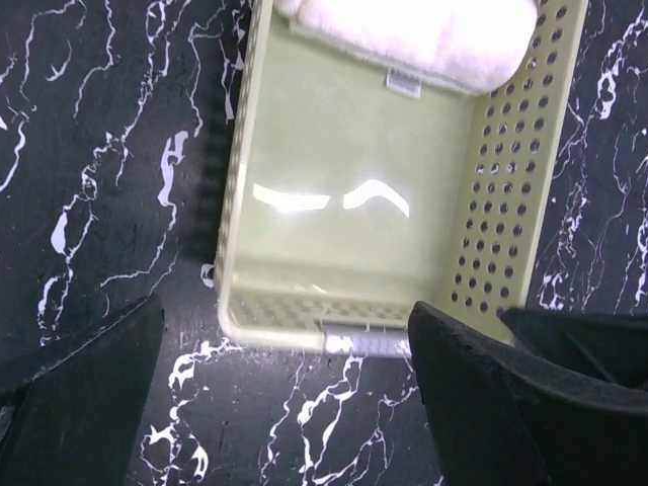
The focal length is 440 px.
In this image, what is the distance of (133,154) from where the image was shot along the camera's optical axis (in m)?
0.28

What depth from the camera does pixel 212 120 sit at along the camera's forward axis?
296mm

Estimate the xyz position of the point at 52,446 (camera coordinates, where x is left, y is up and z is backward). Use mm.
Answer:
(51, -38, -77)

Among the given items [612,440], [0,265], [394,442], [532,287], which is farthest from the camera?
[532,287]

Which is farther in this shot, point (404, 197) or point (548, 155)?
point (404, 197)

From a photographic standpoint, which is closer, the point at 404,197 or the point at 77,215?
the point at 77,215

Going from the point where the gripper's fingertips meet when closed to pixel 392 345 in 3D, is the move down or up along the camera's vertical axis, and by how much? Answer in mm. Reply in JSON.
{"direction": "down", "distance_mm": 43}

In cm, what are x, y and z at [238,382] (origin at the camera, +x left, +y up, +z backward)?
(6.5, -10.5, -32.6)

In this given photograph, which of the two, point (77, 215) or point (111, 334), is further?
point (77, 215)

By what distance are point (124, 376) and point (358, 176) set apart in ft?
0.84

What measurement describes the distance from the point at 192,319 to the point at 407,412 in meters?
0.21

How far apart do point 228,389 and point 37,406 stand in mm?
265

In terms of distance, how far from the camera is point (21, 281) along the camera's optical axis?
263 mm

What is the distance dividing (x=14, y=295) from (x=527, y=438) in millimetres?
298

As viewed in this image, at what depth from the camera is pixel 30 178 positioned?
25.8 centimetres

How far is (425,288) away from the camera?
0.37 meters

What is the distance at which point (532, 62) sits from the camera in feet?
1.03

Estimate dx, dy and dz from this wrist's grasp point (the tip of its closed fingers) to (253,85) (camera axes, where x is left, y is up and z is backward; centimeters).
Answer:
(2.3, 10.2, -7.9)

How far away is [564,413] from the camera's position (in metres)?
0.07

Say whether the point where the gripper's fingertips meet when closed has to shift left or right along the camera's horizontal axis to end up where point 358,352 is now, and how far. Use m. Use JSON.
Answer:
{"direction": "right", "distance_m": 0.034}

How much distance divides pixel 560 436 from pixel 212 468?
0.32m

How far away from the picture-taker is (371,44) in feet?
0.94

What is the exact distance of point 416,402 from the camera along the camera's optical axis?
0.39 m

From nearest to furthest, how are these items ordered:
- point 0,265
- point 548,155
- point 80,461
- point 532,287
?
point 80,461 < point 0,265 < point 548,155 < point 532,287

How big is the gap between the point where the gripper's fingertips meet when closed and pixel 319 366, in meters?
0.22

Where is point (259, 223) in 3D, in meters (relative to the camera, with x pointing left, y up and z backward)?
(0.047, 0.014, -0.314)

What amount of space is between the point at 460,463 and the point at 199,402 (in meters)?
0.26
